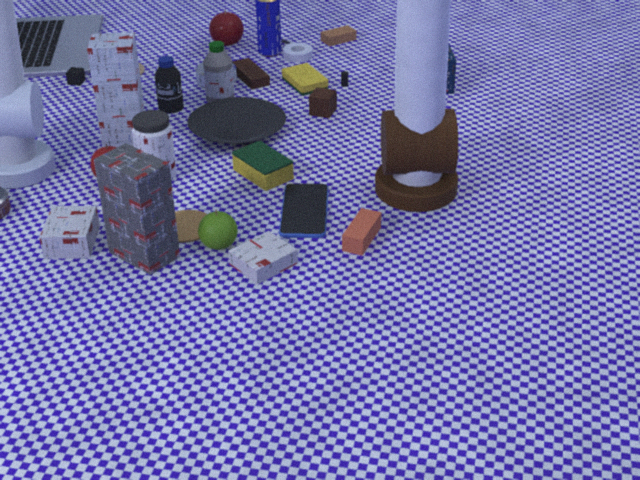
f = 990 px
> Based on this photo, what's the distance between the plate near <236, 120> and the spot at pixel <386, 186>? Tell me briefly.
Looks like 0.41 m.
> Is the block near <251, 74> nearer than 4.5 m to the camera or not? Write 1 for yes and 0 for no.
1
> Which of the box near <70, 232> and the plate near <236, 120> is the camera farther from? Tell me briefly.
That's the plate.
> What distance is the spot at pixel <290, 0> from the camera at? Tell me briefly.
I'd say 2.48 m.
